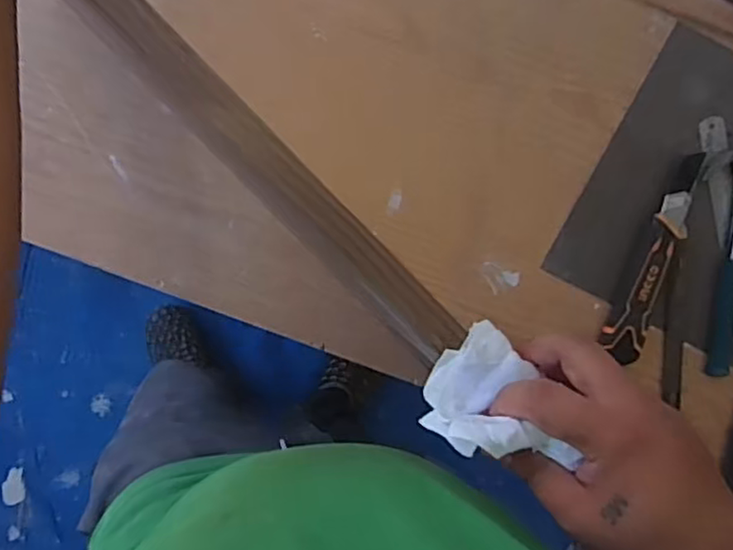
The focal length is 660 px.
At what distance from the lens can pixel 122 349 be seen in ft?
4.146

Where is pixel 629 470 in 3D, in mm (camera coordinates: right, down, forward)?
(122, 92, 307)

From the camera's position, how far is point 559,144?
2.360 feet

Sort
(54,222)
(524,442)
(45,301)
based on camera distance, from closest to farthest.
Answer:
(524,442), (54,222), (45,301)

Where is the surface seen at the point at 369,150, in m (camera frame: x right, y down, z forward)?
(0.001, -0.125, 0.699)

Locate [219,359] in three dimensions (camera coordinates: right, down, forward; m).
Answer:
(-0.284, 0.165, 1.244)

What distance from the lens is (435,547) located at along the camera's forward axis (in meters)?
0.288

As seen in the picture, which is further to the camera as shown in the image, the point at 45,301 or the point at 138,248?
the point at 45,301

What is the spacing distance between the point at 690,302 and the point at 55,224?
682 mm

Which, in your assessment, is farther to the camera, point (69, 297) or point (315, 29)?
point (69, 297)

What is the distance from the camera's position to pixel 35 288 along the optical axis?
1228 millimetres

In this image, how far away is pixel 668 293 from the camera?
739mm

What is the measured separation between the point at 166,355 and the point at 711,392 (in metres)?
0.915

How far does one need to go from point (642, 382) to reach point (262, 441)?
0.422 m

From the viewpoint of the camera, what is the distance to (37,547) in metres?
1.270

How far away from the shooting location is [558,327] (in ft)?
2.349

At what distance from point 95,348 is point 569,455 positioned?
1.121 meters

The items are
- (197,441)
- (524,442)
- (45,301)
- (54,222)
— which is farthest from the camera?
(45,301)

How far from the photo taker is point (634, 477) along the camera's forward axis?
0.306 meters

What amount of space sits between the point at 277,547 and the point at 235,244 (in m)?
0.441

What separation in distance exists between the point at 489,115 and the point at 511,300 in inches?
7.67

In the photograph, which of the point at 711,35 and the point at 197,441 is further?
the point at 711,35

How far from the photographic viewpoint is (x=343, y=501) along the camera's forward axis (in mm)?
318
